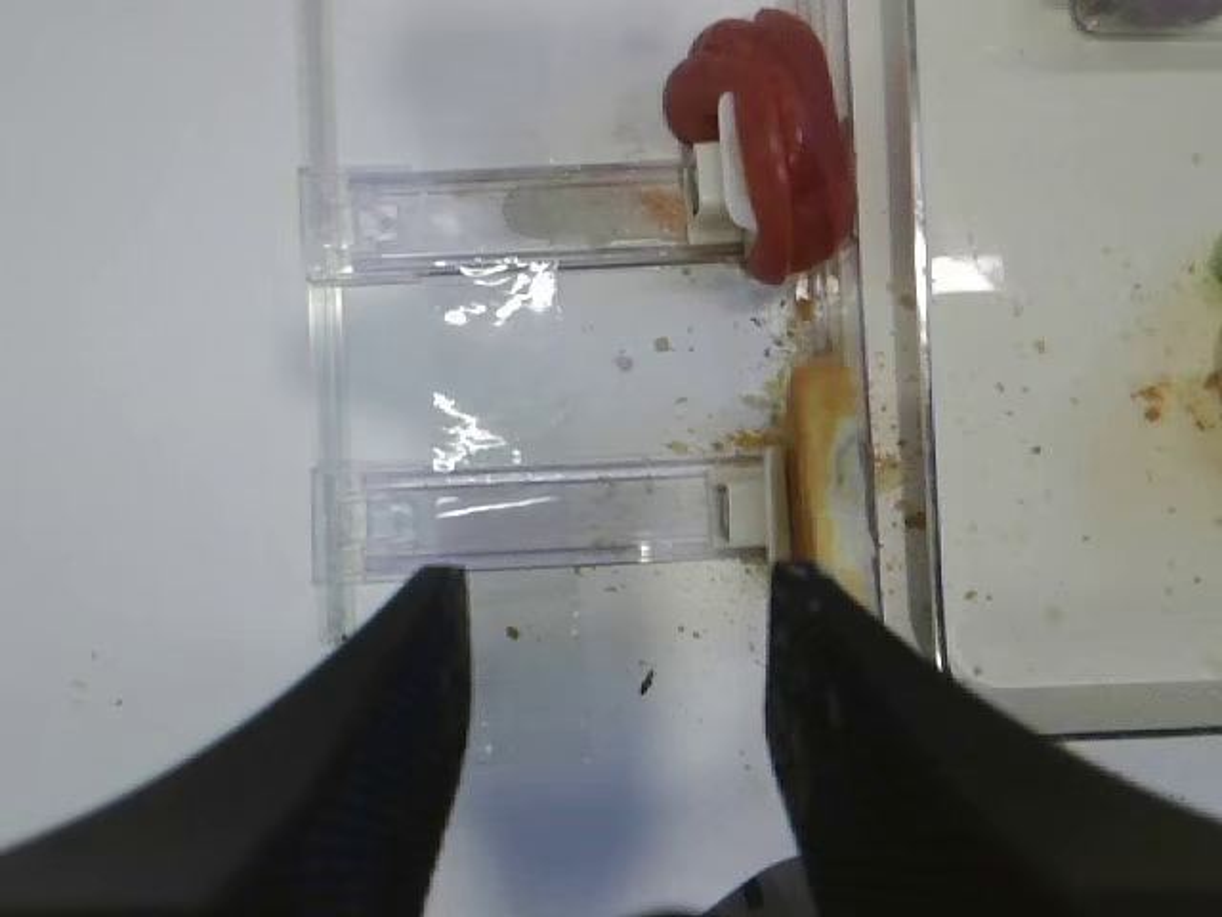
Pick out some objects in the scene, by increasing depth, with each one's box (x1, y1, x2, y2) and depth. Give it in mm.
red bell pepper: [664, 10, 855, 283], 268 mm
white tray: [913, 0, 1222, 734], 320 mm

